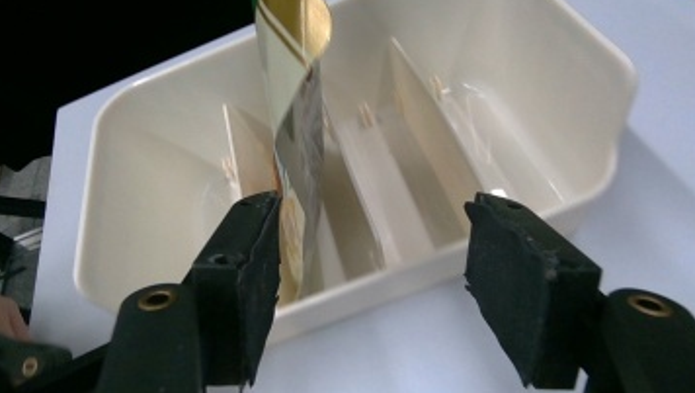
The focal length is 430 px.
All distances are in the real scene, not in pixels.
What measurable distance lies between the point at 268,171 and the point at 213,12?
2.455 feet

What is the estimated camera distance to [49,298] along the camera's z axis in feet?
0.929

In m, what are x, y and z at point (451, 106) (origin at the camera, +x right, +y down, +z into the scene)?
(0.069, -0.060, 0.285)

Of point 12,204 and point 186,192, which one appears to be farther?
point 12,204

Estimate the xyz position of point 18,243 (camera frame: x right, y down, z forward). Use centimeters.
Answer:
(-98.6, 14.1, 123.0)

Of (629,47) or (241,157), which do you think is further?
(629,47)

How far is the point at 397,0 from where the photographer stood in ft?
0.795

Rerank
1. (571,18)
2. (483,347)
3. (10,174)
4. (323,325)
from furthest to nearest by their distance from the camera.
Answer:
(10,174) > (323,325) > (483,347) > (571,18)

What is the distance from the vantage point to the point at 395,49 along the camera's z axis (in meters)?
0.259

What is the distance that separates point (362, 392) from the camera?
208mm

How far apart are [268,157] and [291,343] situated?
0.119m

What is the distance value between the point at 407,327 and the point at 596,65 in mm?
147

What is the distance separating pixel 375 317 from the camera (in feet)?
0.741

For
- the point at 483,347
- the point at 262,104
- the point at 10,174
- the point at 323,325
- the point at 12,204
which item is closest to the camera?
the point at 483,347

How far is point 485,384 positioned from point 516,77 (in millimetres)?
166

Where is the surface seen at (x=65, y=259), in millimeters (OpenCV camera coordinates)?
(-204, 45, 299)

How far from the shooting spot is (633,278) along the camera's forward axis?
0.205 meters

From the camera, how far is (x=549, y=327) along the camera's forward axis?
7.4 cm

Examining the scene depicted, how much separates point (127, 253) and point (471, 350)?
0.173 metres

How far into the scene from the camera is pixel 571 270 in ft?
0.232

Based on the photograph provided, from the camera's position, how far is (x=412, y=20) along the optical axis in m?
0.253

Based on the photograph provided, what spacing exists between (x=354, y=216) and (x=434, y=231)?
0.049 metres

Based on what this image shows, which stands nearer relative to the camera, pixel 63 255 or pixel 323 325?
pixel 323 325
